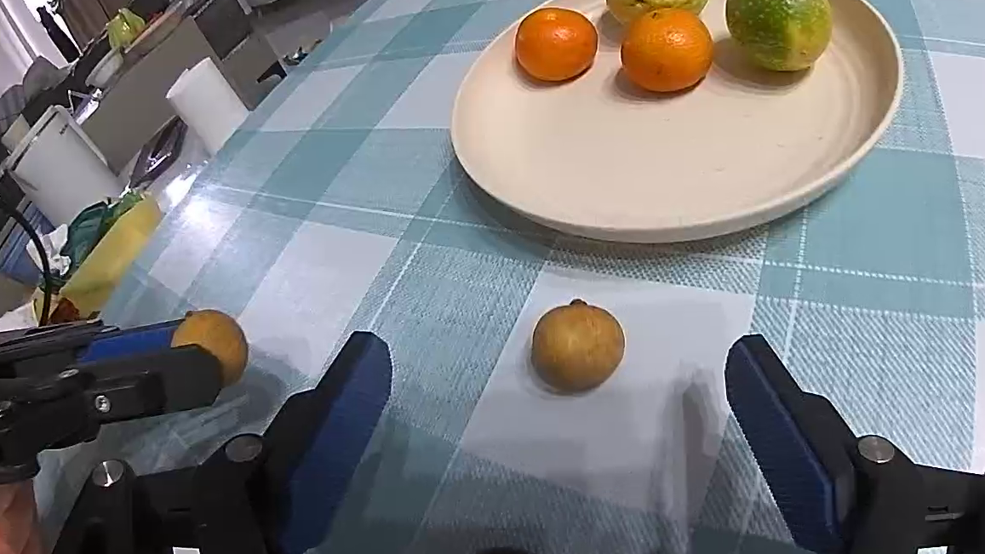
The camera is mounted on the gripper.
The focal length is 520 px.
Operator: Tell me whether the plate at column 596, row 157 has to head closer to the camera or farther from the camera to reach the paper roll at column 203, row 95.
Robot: farther
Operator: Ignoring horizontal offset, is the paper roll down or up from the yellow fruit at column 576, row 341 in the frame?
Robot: up
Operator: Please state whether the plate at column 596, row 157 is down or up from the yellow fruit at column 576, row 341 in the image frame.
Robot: up
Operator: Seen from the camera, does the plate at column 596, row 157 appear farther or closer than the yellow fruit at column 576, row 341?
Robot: farther
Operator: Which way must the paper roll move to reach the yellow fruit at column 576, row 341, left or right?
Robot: right
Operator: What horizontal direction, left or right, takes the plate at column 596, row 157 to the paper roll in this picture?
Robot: left
